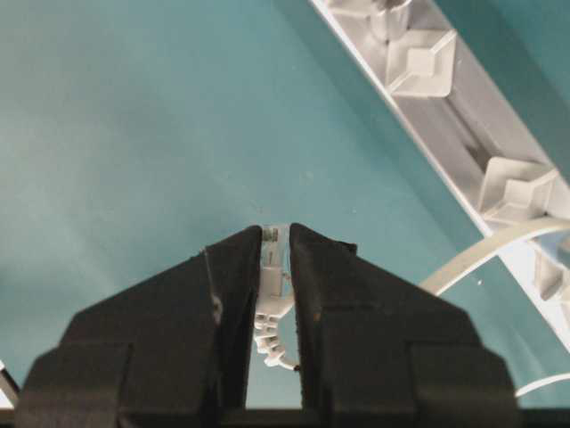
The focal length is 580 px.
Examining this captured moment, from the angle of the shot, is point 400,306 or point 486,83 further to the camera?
point 486,83

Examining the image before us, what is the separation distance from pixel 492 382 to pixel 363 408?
0.67 inches

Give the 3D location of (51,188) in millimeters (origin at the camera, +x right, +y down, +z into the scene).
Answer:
(-96, -14, 241)

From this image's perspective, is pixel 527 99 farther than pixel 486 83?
Yes

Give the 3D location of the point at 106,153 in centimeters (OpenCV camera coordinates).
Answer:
(-7.1, -2.8, 23.5)

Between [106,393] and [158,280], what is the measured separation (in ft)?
0.10

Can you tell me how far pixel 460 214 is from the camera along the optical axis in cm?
21.5

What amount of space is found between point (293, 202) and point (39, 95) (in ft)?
0.37

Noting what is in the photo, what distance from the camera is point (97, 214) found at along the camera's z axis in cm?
23.9

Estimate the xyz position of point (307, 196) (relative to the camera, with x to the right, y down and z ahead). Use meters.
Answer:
(0.010, -0.010, 0.224)

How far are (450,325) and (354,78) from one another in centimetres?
15.0

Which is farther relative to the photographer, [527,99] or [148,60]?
[148,60]

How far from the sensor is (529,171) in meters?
0.18

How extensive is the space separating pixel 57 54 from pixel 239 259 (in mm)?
163

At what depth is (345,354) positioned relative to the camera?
0.247ft

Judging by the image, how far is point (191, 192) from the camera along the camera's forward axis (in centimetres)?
23.1

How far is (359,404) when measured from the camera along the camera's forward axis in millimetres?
68

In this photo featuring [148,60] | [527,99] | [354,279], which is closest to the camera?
[354,279]

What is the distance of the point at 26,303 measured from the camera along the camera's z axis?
24.9 cm

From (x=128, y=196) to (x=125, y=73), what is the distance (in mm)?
49

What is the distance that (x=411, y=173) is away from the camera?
216 millimetres

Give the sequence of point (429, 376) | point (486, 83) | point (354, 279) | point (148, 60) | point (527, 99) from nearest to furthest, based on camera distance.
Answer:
point (429, 376)
point (354, 279)
point (486, 83)
point (527, 99)
point (148, 60)

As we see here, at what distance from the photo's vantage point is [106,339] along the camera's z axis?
0.253 ft
